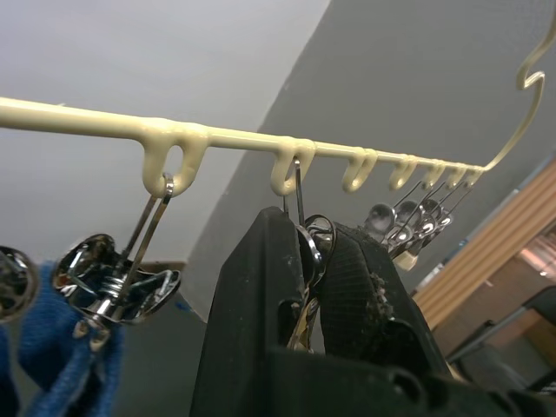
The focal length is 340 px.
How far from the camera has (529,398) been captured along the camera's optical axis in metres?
0.06

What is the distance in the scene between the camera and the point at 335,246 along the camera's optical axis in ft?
0.29

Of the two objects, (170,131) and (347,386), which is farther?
(170,131)

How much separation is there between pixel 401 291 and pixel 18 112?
0.09 metres

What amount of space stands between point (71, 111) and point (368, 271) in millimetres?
73

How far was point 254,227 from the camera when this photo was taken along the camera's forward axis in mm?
85

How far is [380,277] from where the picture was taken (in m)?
0.07

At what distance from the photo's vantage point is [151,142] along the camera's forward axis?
89mm

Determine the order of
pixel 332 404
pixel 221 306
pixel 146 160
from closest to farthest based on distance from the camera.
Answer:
pixel 332 404
pixel 221 306
pixel 146 160

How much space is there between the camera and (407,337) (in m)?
0.06

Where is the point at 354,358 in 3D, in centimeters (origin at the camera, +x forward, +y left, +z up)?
(6.7, -1.5, -3.0)

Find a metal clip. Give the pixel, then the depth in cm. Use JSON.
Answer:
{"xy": [306, 239], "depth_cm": 8.8}

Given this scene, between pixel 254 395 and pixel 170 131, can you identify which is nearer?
pixel 254 395

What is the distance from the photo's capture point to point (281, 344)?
6.3cm

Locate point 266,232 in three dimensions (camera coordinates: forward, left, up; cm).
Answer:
(7.9, 0.3, -0.6)

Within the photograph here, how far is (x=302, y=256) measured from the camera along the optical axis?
88mm

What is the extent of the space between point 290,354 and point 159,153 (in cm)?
6.4
